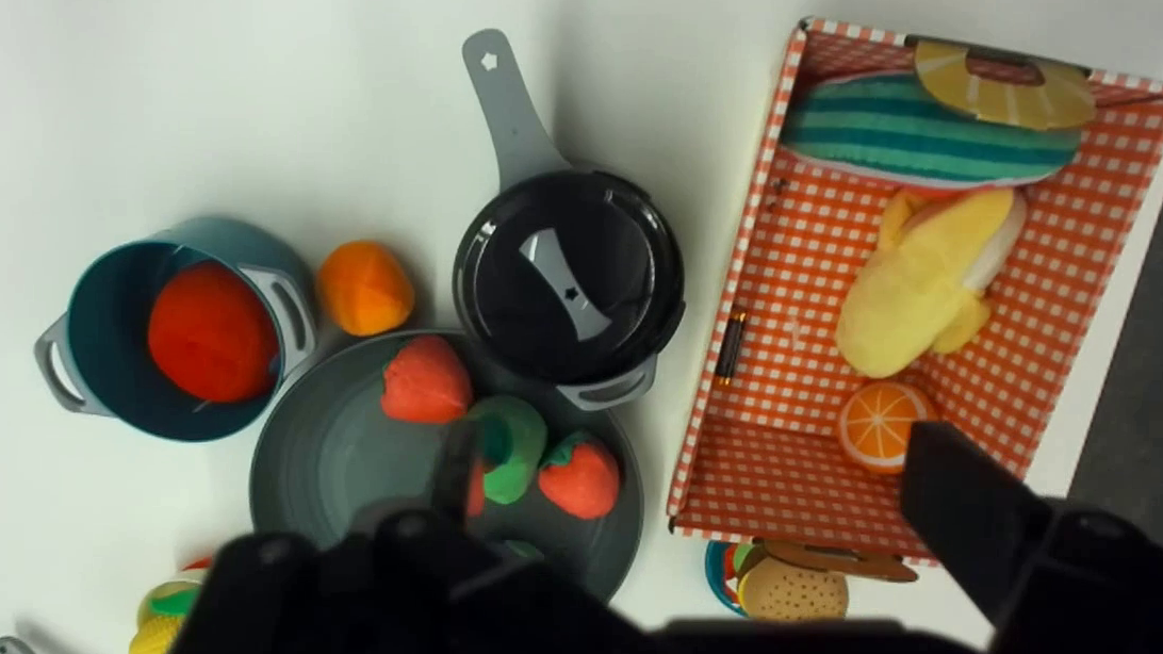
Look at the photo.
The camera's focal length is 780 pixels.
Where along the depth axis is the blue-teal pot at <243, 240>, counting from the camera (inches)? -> Around 17 in
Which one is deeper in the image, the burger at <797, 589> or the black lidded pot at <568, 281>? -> The burger
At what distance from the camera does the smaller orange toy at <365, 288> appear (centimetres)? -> Around 44 cm
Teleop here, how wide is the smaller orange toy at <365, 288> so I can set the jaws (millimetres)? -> Around 52 mm
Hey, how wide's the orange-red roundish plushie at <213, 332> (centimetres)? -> Around 8 cm
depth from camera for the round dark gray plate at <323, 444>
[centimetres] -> Around 51 cm
